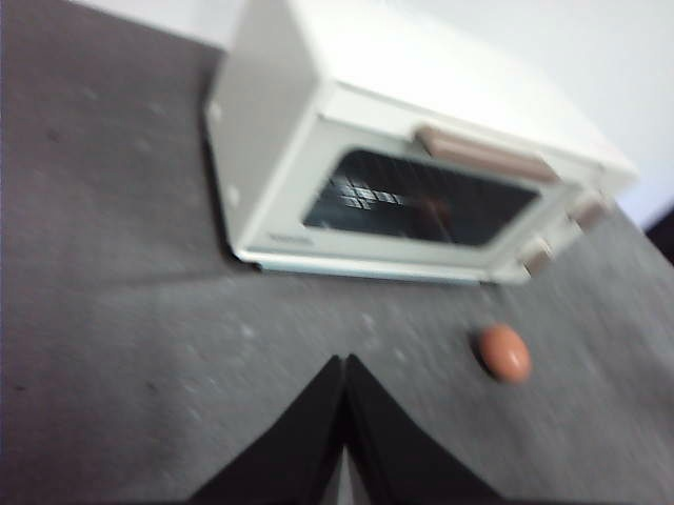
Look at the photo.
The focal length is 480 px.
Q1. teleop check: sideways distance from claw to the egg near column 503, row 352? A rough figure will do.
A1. Maybe 0.16 m to the right.

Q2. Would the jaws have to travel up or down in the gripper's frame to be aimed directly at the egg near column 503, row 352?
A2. Shift down.

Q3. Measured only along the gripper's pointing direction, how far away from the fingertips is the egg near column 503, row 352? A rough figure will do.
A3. About 0.31 m.

